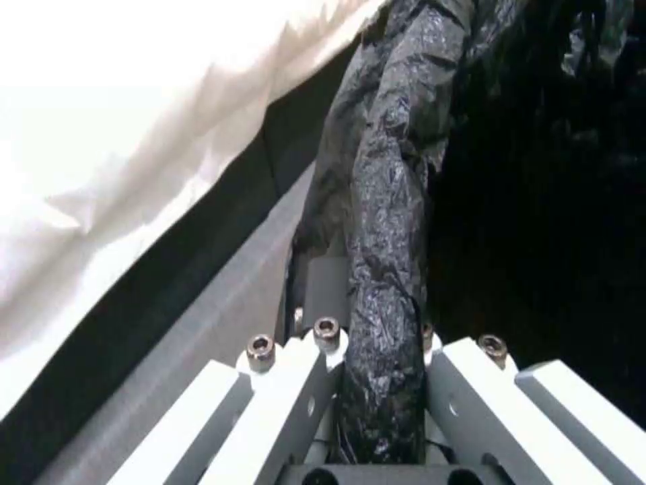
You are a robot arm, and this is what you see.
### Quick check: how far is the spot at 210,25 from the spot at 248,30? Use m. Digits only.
0.041

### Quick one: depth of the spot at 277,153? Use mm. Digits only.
448

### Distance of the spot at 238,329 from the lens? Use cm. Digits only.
39.8

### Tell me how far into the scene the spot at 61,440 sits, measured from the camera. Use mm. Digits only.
284

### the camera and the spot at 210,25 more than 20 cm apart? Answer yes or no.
yes

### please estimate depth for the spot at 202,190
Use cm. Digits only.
32.3

